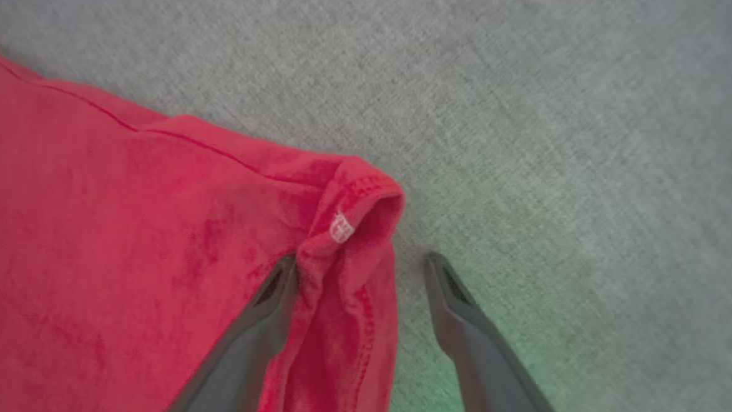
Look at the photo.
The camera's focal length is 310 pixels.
Depth to pixel column 690, row 406, please. Give it in cm. Just the number. -> 11.1
Depth to pixel column 398, row 391, please. Give it in cm. Just the number. -> 10.3
Depth to pixel column 146, row 290, please. Give it in cm. Just the number. -> 10.0
Depth to pixel column 441, row 166, please. Give it in cm. Just the number. -> 10.5
Depth to pixel column 67, row 63, please. Give it in cm. Just the number. -> 9.9
Depth to pixel column 256, row 207, please. Give it in cm. Just the number. -> 9.8
For this image, is pixel column 439, row 238 less than 4 cm away from the camera? Answer yes or no. -> no
What's the as-the-crow-flies distance from pixel column 67, row 63 to pixel column 439, row 238? Give it in cm. Just the number. -> 14.1
